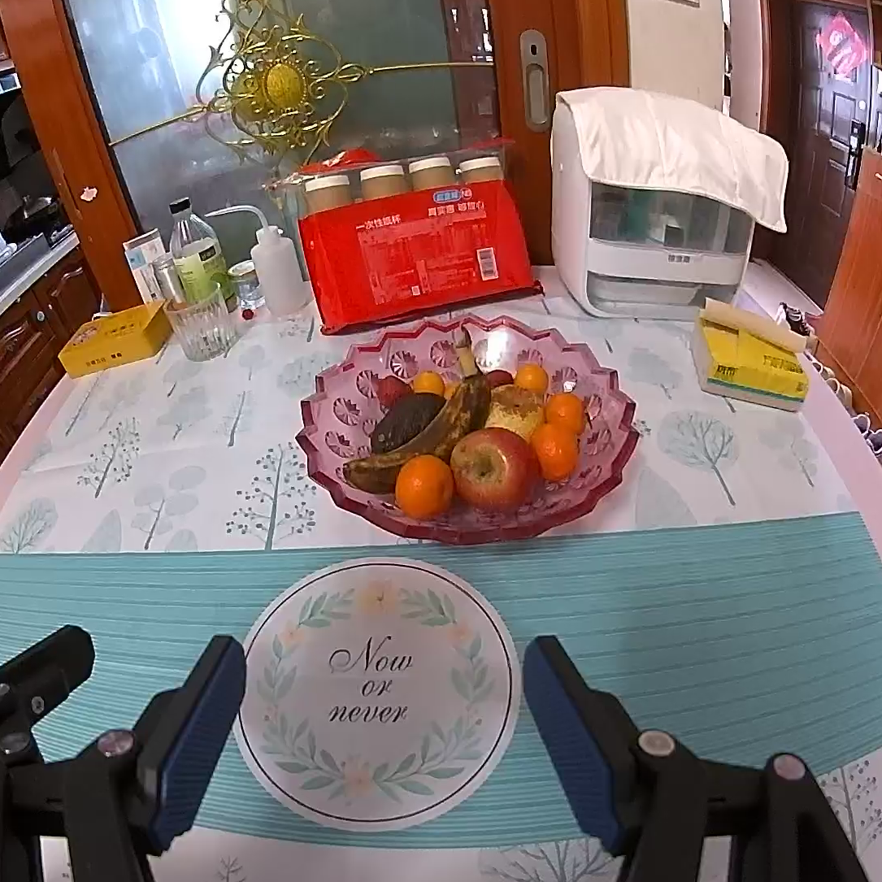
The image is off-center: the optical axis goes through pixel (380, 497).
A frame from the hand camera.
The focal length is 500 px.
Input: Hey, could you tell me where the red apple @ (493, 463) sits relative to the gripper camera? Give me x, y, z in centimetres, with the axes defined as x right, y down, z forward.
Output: 7.8, -3.4, 34.8
